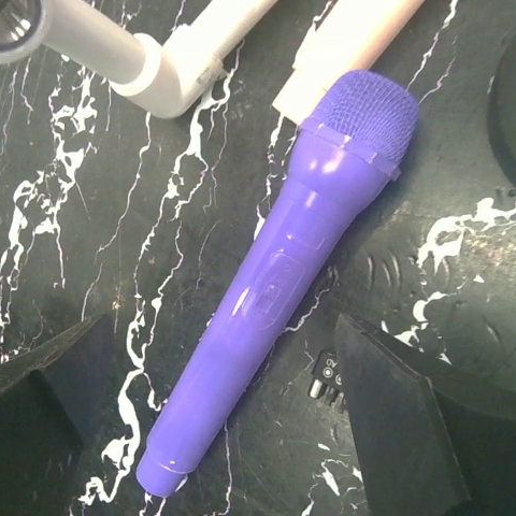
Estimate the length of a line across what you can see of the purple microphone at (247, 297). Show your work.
True span ~ 21.0 cm
Edges: (147, 442), (395, 84)
Span in the image = sqrt((395 - 147)**2 + (442 - 84)**2) = 436 px
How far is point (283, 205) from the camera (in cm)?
21.2
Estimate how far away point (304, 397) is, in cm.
23.8
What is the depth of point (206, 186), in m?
0.274
